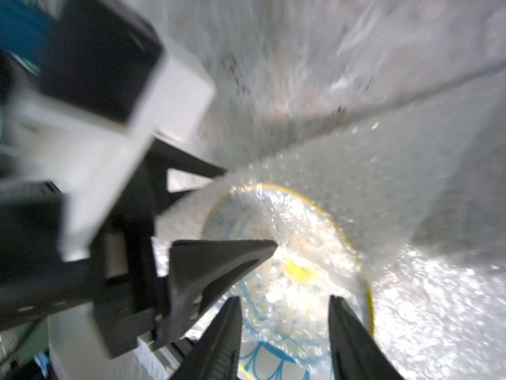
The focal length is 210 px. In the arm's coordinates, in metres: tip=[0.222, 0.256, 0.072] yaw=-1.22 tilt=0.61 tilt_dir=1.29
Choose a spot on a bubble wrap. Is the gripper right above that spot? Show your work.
Bubble wrap: at (444, 182)
Spot straight below the gripper: (330, 249)
Error right in the image ~ 0.066 m
Error up in the image ~ 0.052 m
Image right, in the arm's axes = (cos(yaw), sin(yaw)) = (cos(-1.22), sin(-1.22)) = (0.344, -0.939)
Image up, in the arm's axes = (-sin(yaw), cos(yaw)) = (0.939, 0.344)
Move = error right * image right + error up * image up = 0.066 * (0.344, -0.939) + 0.052 * (0.939, 0.344) = (0.072, -0.044) m
New position = tip + move = (0.222, 0.256) + (0.072, -0.044) = (0.294, 0.212) m
Length of the move = sqrt(0.072**2 + (-0.044)**2) = 0.084 m
Lined up (within 0.02 m)? 0.084 >= 0.02, so no
